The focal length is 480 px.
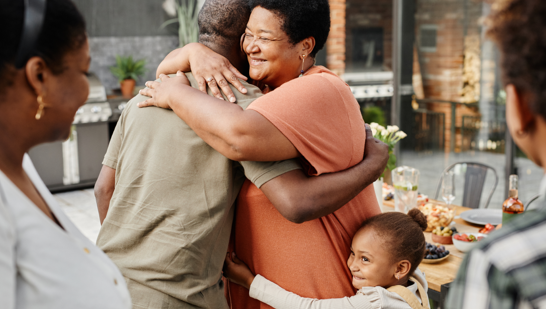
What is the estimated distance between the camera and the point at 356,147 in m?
1.20

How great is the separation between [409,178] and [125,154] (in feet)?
5.82

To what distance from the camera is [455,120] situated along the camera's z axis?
5134 millimetres

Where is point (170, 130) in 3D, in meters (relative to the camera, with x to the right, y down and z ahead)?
(-0.24, -0.06, 1.14)

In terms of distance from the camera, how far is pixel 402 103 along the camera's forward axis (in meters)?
5.77

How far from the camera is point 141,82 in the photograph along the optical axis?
6.77 m

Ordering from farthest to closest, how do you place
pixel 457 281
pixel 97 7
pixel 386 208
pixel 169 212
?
1. pixel 97 7
2. pixel 386 208
3. pixel 169 212
4. pixel 457 281

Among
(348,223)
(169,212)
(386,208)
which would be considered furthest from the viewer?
(386,208)

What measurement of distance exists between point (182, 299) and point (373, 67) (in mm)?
5225

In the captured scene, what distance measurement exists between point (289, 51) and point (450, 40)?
4.31 meters

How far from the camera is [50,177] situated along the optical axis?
567 cm

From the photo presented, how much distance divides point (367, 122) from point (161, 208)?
5.20 meters

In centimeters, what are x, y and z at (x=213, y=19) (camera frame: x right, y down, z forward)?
(-16, -36, 128)

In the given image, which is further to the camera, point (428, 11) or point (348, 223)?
point (428, 11)

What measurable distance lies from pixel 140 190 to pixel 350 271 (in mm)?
616

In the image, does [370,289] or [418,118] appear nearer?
[370,289]

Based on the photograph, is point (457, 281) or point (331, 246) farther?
point (331, 246)

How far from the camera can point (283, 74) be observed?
4.34 feet

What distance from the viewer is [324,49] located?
613 cm

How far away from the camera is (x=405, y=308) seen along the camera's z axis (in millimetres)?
1356

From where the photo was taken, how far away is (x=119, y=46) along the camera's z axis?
660 centimetres

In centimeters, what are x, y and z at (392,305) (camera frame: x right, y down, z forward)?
(33, 42, 134)

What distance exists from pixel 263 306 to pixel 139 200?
1.52ft
